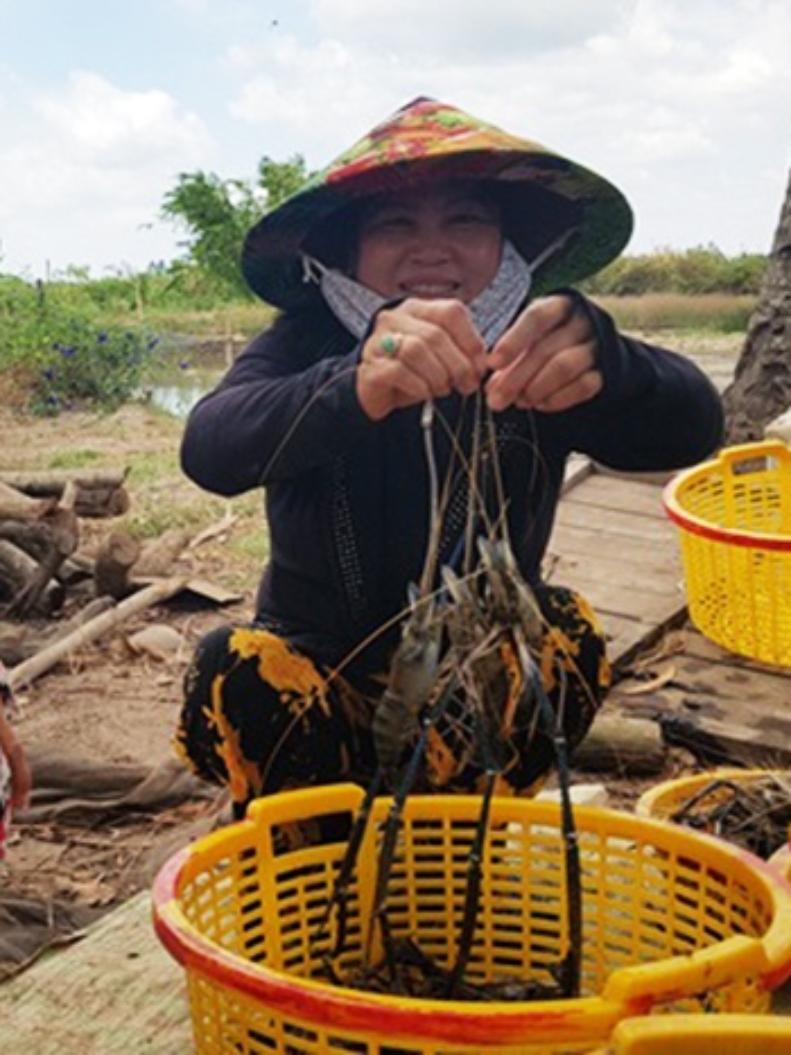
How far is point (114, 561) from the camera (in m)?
5.699
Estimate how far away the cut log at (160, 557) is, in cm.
623.0
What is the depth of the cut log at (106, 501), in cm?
666.0
